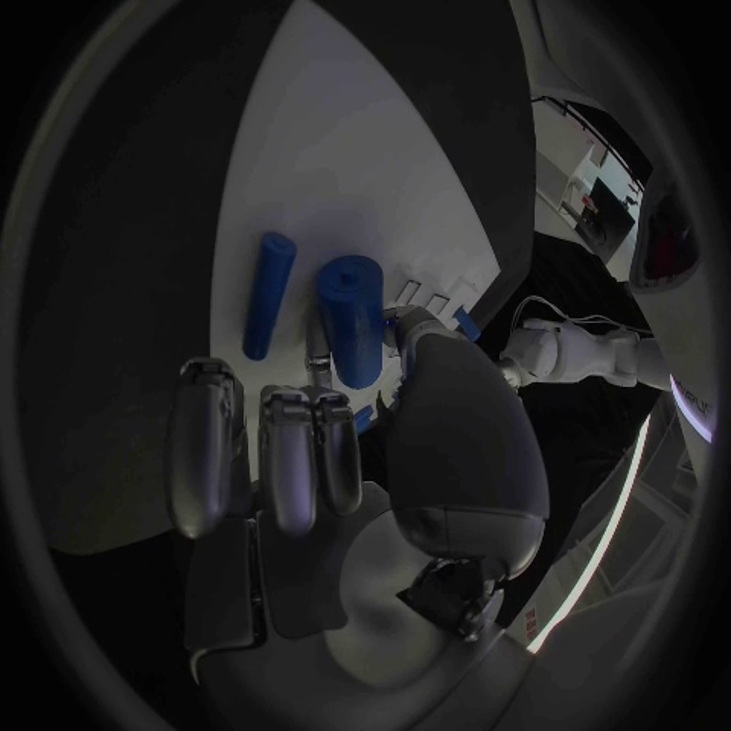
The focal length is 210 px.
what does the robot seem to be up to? it seems to be grasping or reaching for an object on the white table.
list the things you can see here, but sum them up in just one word objects
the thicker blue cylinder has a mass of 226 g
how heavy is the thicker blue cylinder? the thicker blue cylinder is 226 g.
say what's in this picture a dim fisheye view of a robot hand near blue cylinders on a white table, with another robot arm off to the right.
